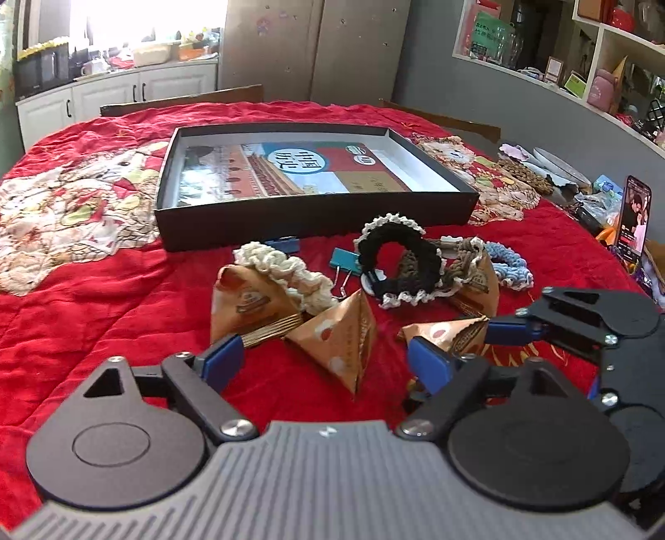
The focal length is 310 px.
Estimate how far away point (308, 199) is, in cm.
24.3
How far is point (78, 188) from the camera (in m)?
0.287
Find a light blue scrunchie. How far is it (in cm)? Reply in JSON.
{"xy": [513, 274], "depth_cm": 24.3}
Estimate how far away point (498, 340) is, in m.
0.164
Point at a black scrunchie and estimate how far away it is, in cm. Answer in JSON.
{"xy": [428, 276], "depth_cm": 20.4}
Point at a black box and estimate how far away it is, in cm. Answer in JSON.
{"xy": [391, 163], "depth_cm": 41.8}
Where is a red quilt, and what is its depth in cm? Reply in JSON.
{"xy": [139, 304], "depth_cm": 18.9}
